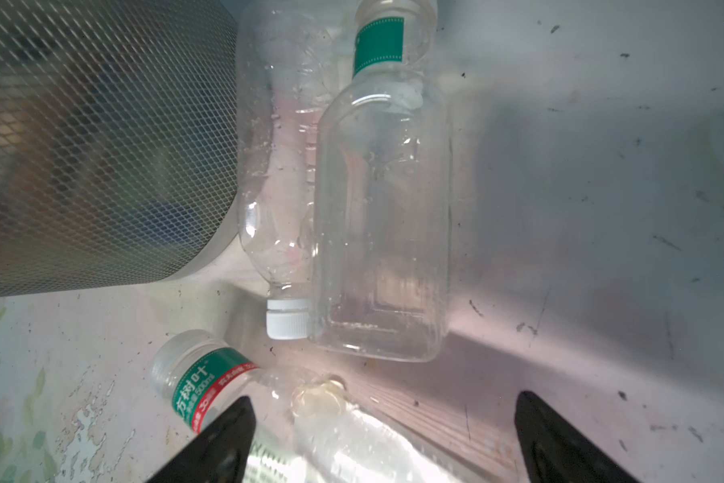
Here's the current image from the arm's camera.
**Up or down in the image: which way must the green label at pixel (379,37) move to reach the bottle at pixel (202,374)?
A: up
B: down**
B

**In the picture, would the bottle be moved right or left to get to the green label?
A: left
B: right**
B

